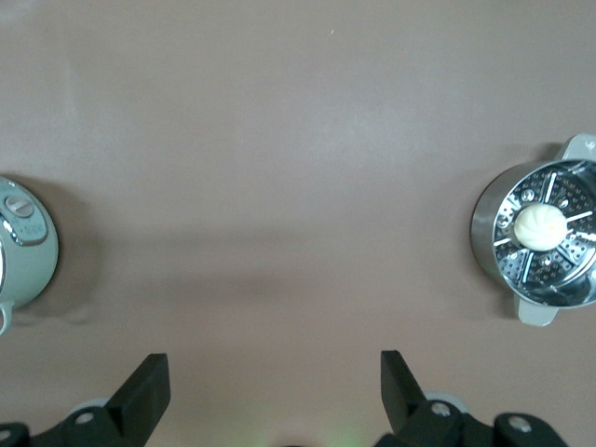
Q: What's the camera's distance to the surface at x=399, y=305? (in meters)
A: around 0.657 m
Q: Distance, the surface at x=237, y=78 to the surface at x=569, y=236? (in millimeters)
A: around 636 mm
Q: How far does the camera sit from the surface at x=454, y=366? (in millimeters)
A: around 670 mm
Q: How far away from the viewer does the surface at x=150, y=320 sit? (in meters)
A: around 0.675 m
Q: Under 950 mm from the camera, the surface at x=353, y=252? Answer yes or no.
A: yes
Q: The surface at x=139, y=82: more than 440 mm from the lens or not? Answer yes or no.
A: yes
